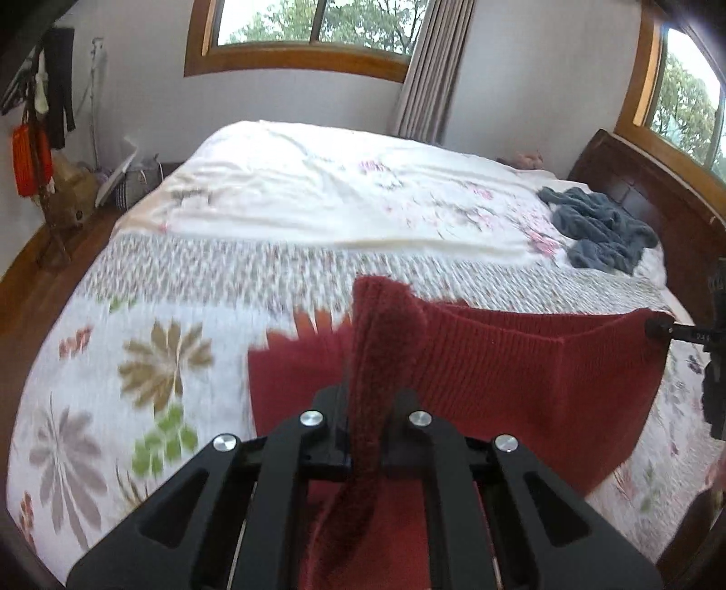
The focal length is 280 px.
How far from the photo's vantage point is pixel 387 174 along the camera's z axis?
854mm

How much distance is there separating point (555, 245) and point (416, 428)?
90.4 centimetres

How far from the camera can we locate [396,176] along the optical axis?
85.6 centimetres

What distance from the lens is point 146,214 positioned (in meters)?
0.482

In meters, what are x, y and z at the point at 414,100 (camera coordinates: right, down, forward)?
(0.295, -1.186, 1.350)

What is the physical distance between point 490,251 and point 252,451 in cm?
67.4

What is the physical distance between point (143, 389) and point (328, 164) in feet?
2.592

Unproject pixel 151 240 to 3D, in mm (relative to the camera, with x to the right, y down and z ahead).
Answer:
(-416, -114, 418)

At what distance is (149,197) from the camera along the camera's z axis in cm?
52.9

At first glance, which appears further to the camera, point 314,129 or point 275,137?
point 314,129

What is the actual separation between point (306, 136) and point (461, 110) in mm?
1118

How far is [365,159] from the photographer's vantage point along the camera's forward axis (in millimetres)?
904

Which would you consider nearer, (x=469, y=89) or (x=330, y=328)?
(x=330, y=328)

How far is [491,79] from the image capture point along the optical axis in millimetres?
1246

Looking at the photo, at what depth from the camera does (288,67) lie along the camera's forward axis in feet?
4.046

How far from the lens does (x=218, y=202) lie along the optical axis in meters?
0.563

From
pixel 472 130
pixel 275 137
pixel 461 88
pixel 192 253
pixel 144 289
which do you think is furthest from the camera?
pixel 472 130

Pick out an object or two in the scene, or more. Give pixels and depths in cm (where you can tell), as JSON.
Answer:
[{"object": "red knitted garment", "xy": [522, 377]}, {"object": "bed", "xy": [317, 218], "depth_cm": 59.3}, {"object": "floral bedspread", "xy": [191, 281], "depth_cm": 37.3}]
